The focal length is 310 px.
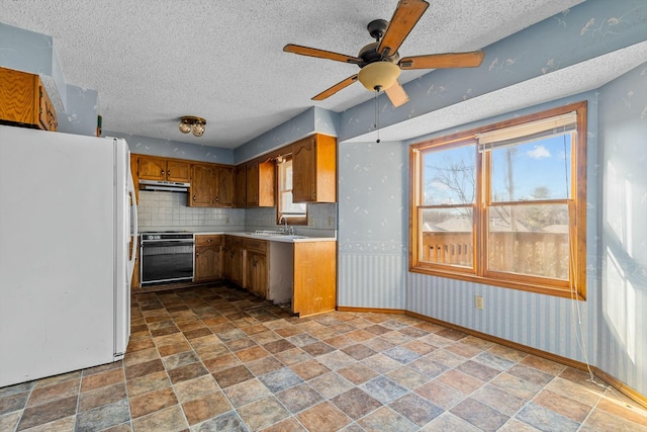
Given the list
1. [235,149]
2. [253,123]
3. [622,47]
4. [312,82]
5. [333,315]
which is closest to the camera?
[622,47]

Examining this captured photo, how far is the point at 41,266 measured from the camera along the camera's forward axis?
2152 millimetres

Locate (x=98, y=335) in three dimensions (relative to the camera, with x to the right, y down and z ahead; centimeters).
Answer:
(-168, 89, 233)

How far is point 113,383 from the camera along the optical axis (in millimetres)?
2119

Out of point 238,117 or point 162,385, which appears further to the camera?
point 238,117

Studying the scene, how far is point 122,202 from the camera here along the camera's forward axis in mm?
2424

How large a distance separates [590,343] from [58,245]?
154 inches

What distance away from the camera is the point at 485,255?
2980 millimetres

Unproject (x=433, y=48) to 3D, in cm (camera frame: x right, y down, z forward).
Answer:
(83, -126, 235)

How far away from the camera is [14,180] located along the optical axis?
2.07 meters

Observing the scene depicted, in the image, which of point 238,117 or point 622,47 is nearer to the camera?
point 622,47

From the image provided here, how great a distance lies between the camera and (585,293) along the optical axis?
2330mm

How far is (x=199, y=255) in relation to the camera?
5184 millimetres

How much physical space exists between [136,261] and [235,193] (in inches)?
78.2

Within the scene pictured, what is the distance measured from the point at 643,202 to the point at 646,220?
0.11m

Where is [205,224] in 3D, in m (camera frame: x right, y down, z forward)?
(-2.18, 0.15, 5.77)

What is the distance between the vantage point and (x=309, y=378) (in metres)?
2.20

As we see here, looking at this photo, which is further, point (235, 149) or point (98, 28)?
point (235, 149)

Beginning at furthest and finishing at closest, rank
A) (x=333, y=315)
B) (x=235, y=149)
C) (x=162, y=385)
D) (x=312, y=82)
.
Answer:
(x=235, y=149) → (x=333, y=315) → (x=312, y=82) → (x=162, y=385)

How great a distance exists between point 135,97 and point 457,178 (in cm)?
353

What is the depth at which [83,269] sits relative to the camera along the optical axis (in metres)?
2.28

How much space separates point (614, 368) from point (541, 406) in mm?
706

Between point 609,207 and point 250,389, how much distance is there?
2.76 metres
